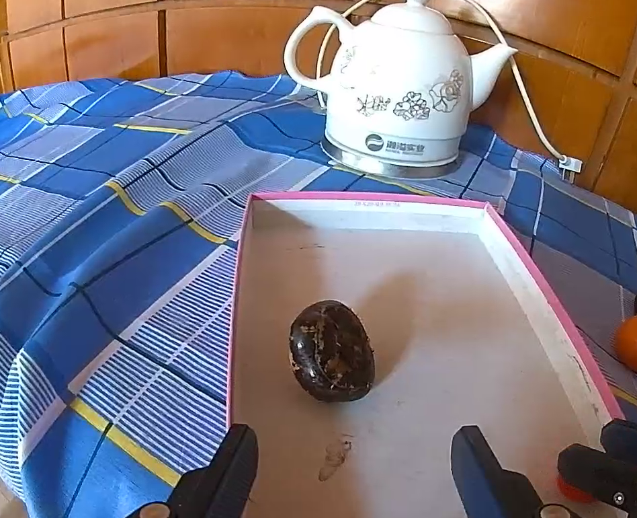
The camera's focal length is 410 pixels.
Does the spot at pixel 11,428 appear closer to the camera than the spot at pixel 230,201 in this picture? Return JSON.
Answer: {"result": true}
the depth at the spot at pixel 109,209? (Unit: inches) Return JSON.
Answer: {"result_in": 12.2}
Please identify which of the spot at pixel 271,220 and the spot at pixel 467,482 is nearest the camera. Return JSON.
Answer: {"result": "spot at pixel 467,482"}
Report the depth value at the spot at pixel 608,411. (Unit: inches) Return JSON.
Answer: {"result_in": 6.4}
What's the distance to the spot at pixel 559,97 from the camera position? (Unit: inches) Return JSON.
Answer: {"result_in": 17.7}
Find the real distance, not the image one, between the spot at pixel 11,428 and the spot at pixel 230,201. (Unit: inches) Return JSON.
Answer: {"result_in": 9.4}
